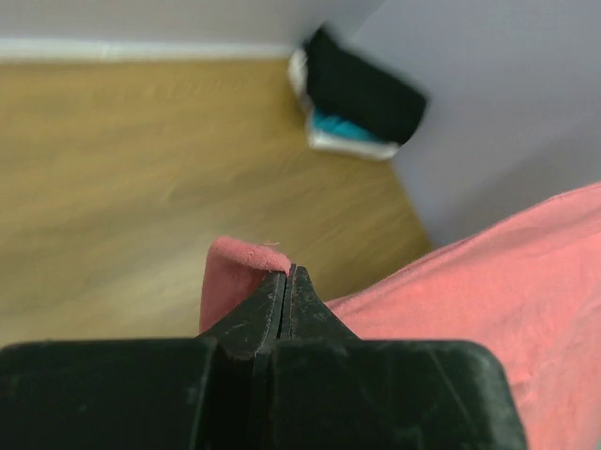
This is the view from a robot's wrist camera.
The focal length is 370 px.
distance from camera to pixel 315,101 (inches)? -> I'd say 26.8 in.
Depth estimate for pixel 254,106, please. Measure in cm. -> It's about 67.7 cm away.
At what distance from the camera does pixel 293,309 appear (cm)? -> The camera is 9.4 cm from pixel 293,309.
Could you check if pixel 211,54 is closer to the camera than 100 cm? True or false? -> true
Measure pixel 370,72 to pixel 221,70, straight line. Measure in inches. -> It comes to 11.6 in.
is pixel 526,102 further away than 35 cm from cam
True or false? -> true
